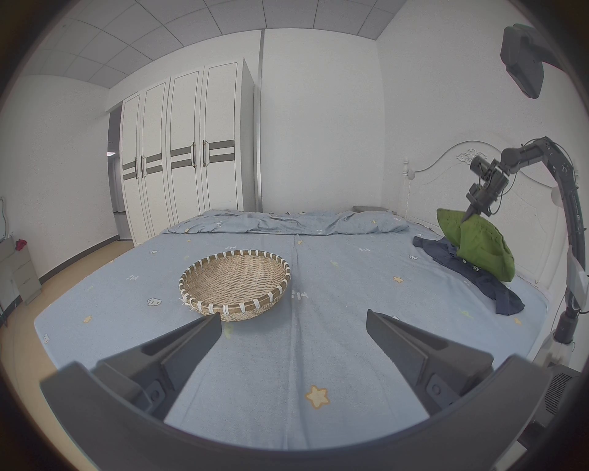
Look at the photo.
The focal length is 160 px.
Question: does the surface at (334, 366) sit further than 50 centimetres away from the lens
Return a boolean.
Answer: False

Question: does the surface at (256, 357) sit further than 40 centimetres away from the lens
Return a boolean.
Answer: False

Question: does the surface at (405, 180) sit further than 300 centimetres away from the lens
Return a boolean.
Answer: False

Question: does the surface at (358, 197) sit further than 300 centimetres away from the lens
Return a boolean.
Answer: False

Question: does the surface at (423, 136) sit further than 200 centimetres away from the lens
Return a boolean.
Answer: False

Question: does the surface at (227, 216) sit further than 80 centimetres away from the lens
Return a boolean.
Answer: True

